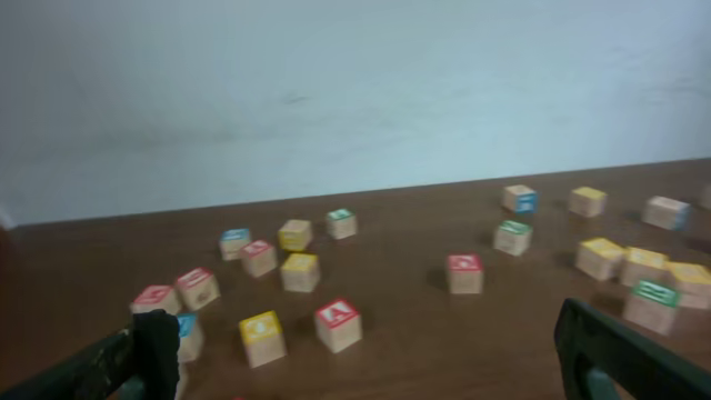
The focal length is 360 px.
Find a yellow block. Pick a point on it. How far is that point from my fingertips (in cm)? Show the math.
Where the fingertips would meet: pixel (352, 328), depth ≈ 9.5 cm
Yellow block: pixel (260, 327), depth ≈ 32.1 cm
Ahead = object depth - fingertip depth = 32.1 - 9.5 = 22.6 cm
Right of the fingertips ≈ -8.4 cm
Down from the fingertips ≈ 7.9 cm
Distance = √(ahead² + right² + down²) = √(22.6² + (-8.4)² + 7.9²) = 25.4 cm
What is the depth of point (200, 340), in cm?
31.9
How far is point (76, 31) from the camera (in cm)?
51.1
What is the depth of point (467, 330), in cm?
34.1
